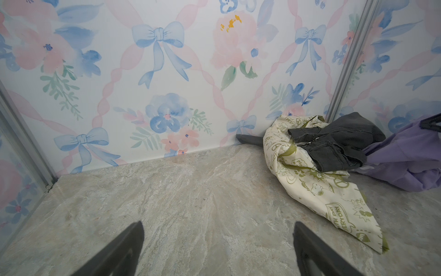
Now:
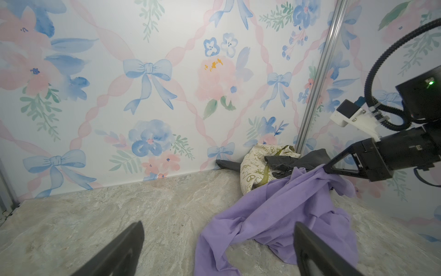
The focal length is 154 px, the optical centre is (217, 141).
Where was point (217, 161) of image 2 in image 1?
[237, 136]
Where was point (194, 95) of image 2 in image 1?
[210, 63]
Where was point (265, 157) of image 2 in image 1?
[289, 130]
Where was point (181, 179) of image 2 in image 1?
[201, 155]
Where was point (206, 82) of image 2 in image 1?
[222, 46]
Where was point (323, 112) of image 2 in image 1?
[364, 72]
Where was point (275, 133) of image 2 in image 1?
[303, 102]
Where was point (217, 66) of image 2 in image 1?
[235, 24]
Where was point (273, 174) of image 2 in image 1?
[299, 146]
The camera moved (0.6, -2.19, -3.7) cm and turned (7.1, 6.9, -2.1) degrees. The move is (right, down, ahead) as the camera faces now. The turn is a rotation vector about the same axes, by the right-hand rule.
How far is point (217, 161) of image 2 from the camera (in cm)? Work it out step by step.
Match in image 1: (237, 136)
Lens distortion: small
Corrected for the turn = (237, 136) rotated by (-7.1, -6.9, 2.1) degrees = (218, 156)
Shift in y = 156 − 161 = -5 px, too small to triangulate
Estimated depth ≈ 68.8 cm
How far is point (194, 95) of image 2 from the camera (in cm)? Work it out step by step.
Match in image 1: (210, 63)
Lens distortion: small, but non-square pixels can throw off triangulation
Estimated depth ≈ 58.3 cm
